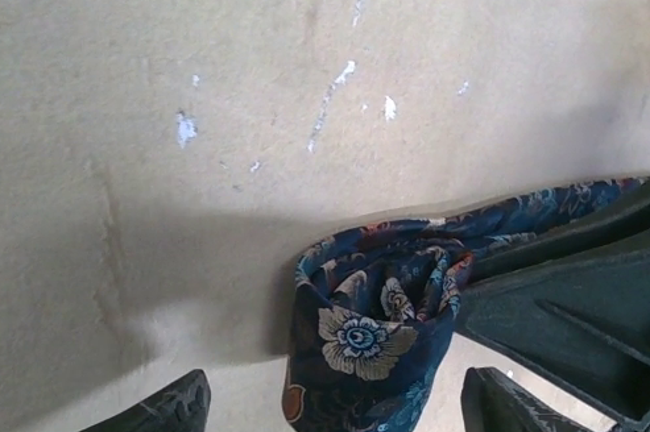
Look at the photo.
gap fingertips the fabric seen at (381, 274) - 42 millimetres
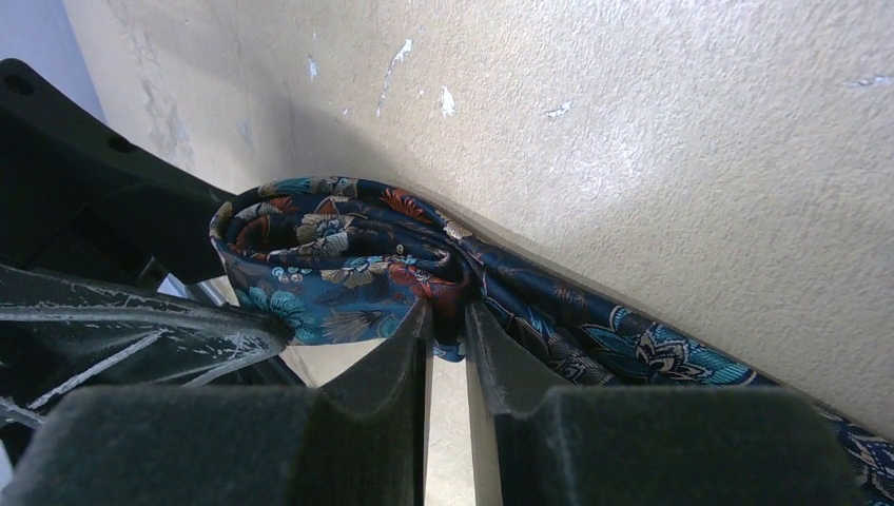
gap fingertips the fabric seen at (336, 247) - 41 millimetres
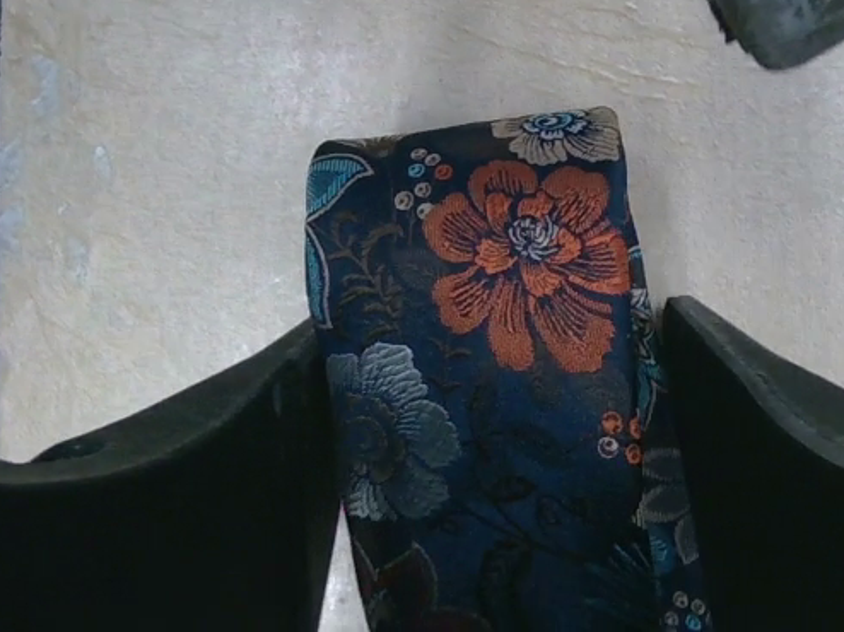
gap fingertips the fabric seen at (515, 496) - 53 millimetres
